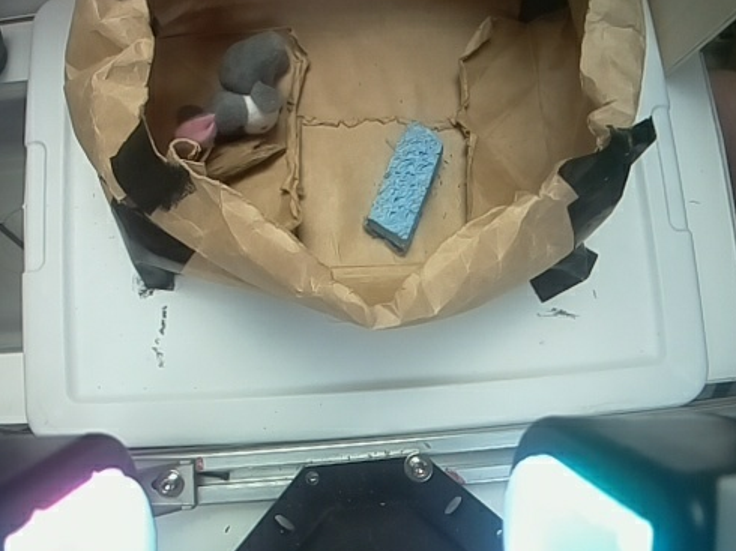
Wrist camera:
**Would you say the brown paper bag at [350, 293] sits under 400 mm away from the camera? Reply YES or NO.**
YES

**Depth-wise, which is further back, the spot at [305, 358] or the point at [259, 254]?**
spot at [305, 358]

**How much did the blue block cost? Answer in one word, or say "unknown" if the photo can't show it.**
Unknown

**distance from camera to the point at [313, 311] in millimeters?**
287

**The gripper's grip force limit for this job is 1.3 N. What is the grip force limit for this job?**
1.3 N

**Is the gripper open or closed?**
The gripper is open.

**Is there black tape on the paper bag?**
Yes, there is.

